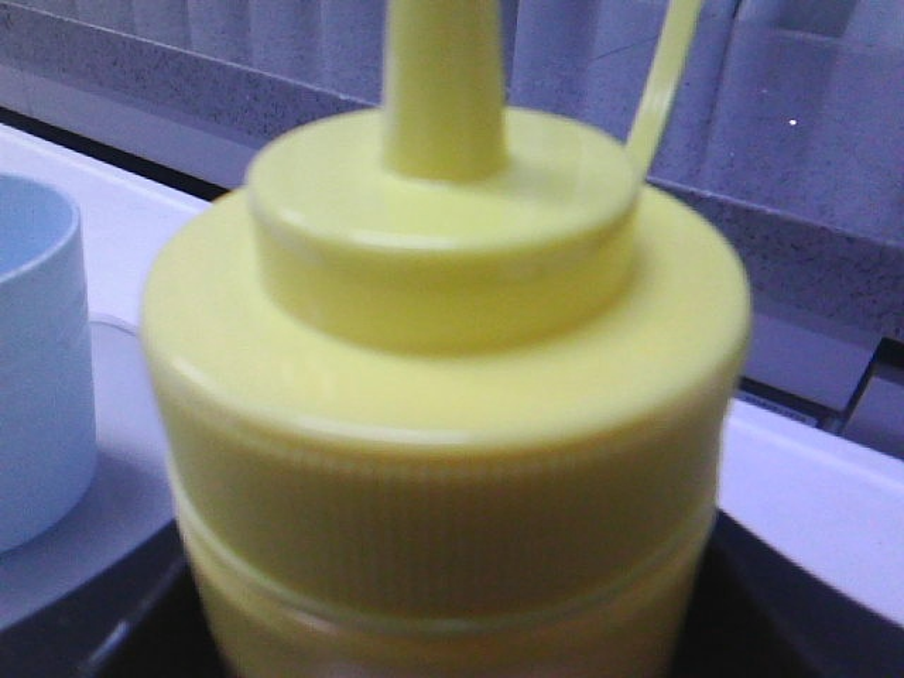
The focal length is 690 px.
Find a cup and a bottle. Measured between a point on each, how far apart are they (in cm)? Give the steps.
Cup: pixel (48, 445), depth: about 17.7 cm
Bottle: pixel (444, 346), depth: about 5.8 cm
Offset across the image: about 10.4 cm
Depth offset = 17.7 - 5.8 = 11.9 cm
Total distance = sqrt(offset across the image^2 + depth offset^2) = sqrt(10.4^2 + 11.9^2) = 15.8 cm
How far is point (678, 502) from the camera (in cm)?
6.4
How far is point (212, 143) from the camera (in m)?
0.44
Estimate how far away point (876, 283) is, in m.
0.28
